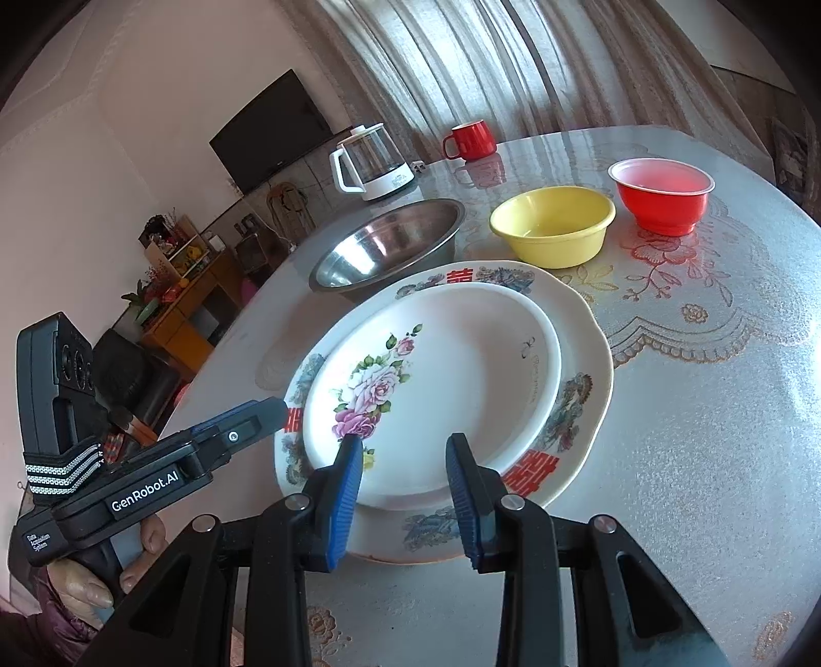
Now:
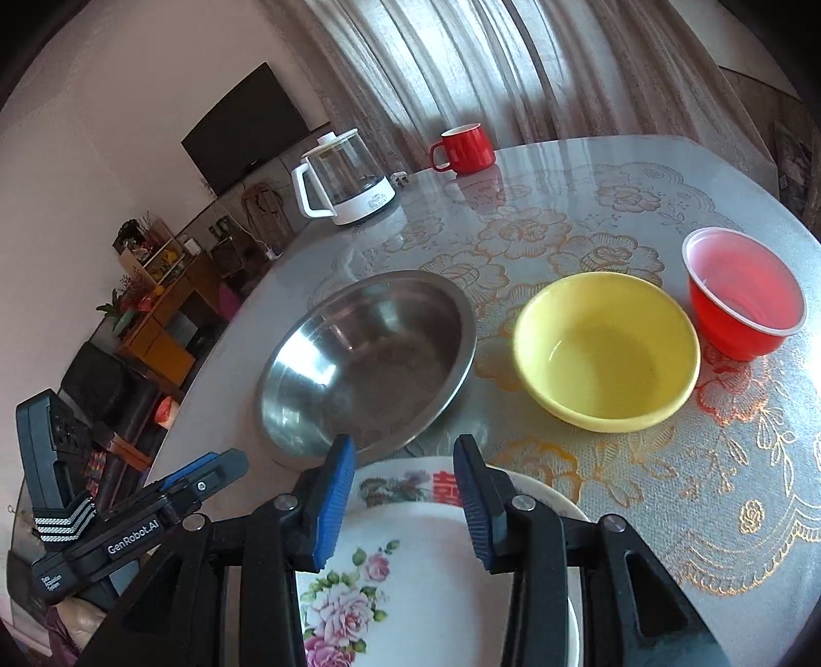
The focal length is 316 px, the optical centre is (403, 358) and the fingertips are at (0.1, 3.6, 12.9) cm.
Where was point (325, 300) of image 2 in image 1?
[369, 221]
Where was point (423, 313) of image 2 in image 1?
[438, 227]
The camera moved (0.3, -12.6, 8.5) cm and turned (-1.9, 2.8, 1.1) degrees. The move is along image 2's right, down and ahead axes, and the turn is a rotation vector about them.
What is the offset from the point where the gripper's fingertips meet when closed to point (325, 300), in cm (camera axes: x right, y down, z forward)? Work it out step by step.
Match in image 1: (369, 221)
Lens distortion: too large to triangulate
Depth ≈ 26.8 cm
Right of the camera ≈ -6.9 cm
Down from the camera ≈ -5.0 cm
Offset = (right, down, depth) - fingertips = (-6.9, -5.0, 26.8) - (0.1, 3.6, 12.9) = (-7.0, -8.6, 13.9) cm
Between the fingers? no
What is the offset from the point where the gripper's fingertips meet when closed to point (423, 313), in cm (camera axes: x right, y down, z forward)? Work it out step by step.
Match in image 1: (438, 227)
Lens distortion: too large to triangulate
Depth ≈ 23.2 cm
Right of the camera = (x - centre x) · depth / focal length = (423 - 403) · 23.2 / 316 = 1.5 cm
Down from the camera = (y - centre y) · depth / focal length = (313 - 358) · 23.2 / 316 = -3.3 cm
Offset = (right, down, depth) - fingertips = (1.5, -3.3, 23.2) - (0.1, 3.6, 12.9) = (1.4, -6.9, 10.3) cm
Between the fingers? no
